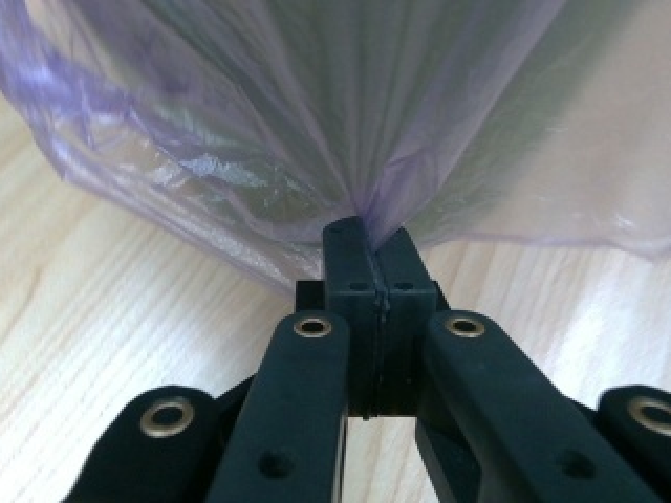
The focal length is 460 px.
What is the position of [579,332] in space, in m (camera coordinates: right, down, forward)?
(0.084, 0.028, 0.157)

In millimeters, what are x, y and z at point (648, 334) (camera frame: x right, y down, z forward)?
(107, 28, 156)

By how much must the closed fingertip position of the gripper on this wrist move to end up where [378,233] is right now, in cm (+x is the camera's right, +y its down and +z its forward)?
(0.4, -1.2, 0.2)

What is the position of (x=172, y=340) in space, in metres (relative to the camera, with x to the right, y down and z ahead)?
(-0.057, 0.031, 0.157)

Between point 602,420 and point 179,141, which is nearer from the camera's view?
point 602,420

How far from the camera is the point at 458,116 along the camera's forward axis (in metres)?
0.129

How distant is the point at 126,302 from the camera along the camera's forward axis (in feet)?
0.539

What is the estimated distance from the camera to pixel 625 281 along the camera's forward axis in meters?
0.166

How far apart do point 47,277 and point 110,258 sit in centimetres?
2.4

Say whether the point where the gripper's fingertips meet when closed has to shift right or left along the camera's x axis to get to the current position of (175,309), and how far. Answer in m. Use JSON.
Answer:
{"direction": "left", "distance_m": 0.065}

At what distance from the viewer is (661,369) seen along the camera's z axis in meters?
0.150

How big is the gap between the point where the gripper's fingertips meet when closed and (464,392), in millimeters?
54

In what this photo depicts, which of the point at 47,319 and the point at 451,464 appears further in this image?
the point at 47,319

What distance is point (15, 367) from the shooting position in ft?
0.504

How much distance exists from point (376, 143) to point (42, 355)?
5.30 inches

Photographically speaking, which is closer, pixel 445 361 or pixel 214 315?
pixel 445 361

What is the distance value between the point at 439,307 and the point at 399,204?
41mm

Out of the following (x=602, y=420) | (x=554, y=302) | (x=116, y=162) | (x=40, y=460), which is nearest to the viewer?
(x=602, y=420)

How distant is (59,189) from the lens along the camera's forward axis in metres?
0.192

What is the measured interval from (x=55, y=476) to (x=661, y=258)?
22.0 centimetres

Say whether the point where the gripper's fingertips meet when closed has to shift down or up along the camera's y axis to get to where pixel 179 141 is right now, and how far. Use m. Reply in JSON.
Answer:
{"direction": "up", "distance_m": 0.049}

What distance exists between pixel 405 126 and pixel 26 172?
0.560 feet

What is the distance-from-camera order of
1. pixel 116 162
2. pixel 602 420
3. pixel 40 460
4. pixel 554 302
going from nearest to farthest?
pixel 602 420 → pixel 40 460 → pixel 554 302 → pixel 116 162

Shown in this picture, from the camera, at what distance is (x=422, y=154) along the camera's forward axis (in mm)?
128

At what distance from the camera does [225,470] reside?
4.9 centimetres

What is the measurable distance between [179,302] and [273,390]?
11.3 cm

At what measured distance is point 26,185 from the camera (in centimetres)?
19.3
